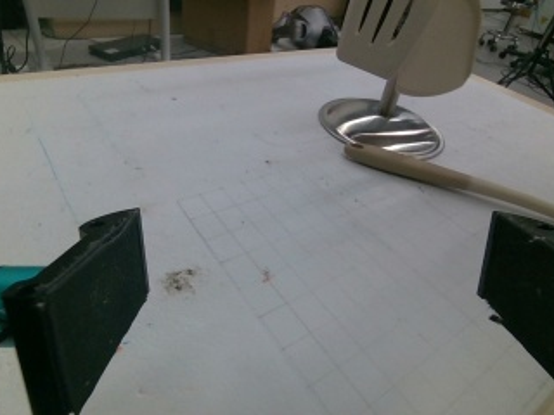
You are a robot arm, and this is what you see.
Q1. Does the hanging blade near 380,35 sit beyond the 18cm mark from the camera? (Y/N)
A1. Y.

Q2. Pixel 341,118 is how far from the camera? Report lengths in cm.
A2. 43.3

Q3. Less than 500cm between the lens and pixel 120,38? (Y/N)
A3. Y.

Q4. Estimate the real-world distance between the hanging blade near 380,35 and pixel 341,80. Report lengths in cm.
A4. 24.2

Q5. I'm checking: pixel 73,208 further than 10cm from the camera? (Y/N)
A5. Y.

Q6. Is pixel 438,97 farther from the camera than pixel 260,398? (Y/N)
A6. Y.

